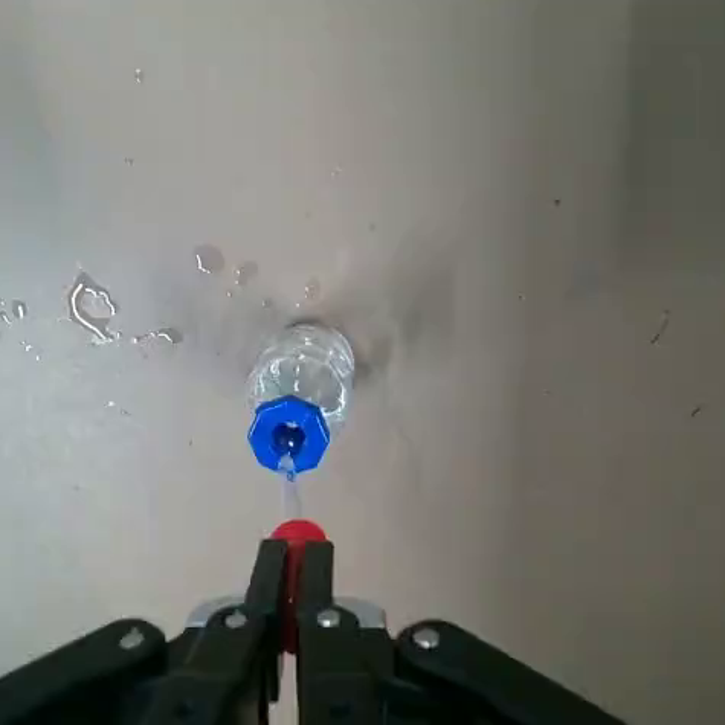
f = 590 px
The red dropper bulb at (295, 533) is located 1 centimeter from the end effector's fingertips.
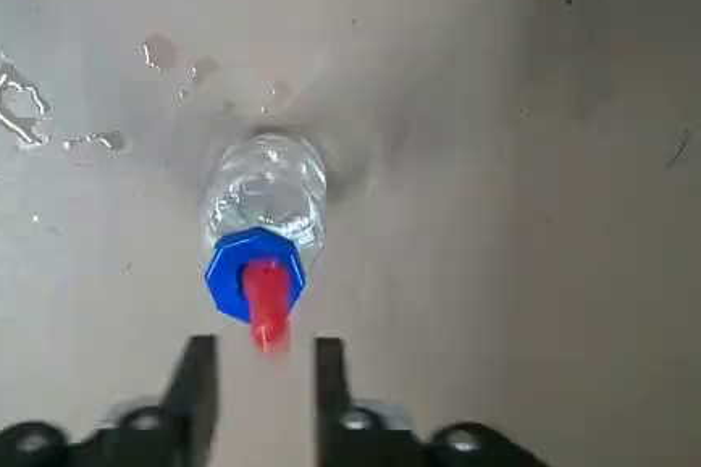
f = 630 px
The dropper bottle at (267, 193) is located 12 centimeters from the end effector's fingertips.
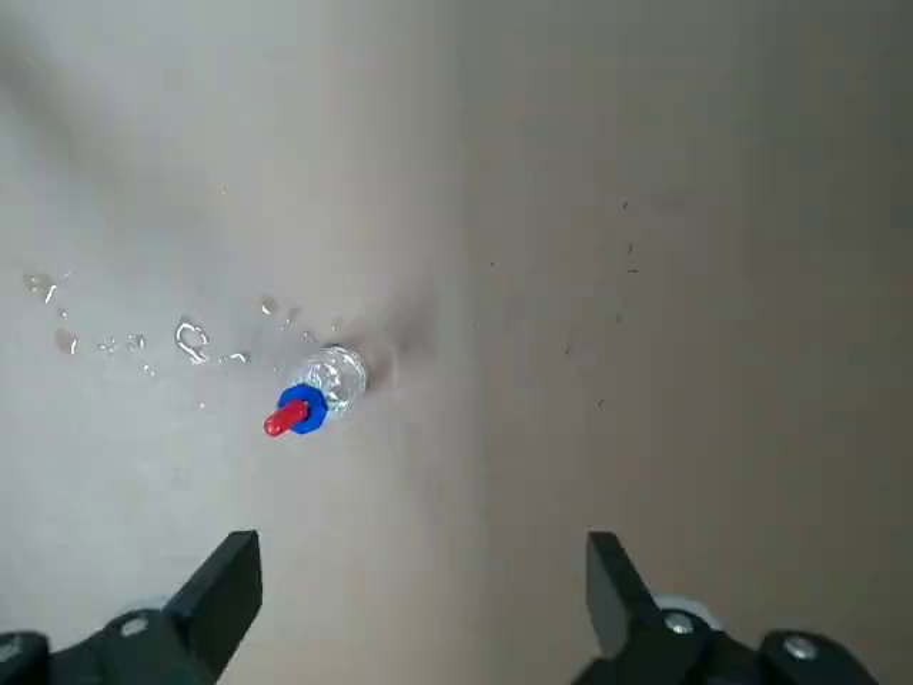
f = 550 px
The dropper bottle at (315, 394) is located 26 centimeters from the end effector's fingertips.
